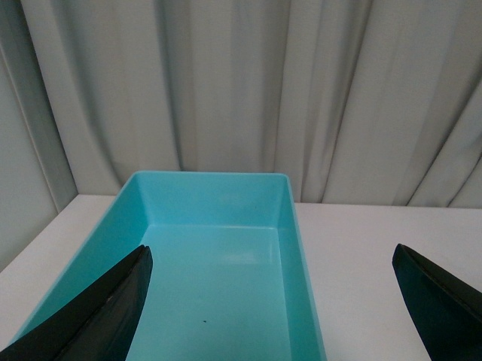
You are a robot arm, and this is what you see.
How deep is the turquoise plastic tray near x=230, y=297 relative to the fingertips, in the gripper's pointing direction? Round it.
0.19 meters along the approach axis.
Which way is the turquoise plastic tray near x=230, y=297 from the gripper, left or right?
Left!
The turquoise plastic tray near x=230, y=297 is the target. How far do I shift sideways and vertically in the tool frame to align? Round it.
It's 0.02 meters left and 0.25 meters down.
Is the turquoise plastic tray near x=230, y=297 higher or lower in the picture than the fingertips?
In the picture, the turquoise plastic tray near x=230, y=297 appears lower than the fingertips.
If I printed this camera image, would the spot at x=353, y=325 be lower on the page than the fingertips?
Yes.
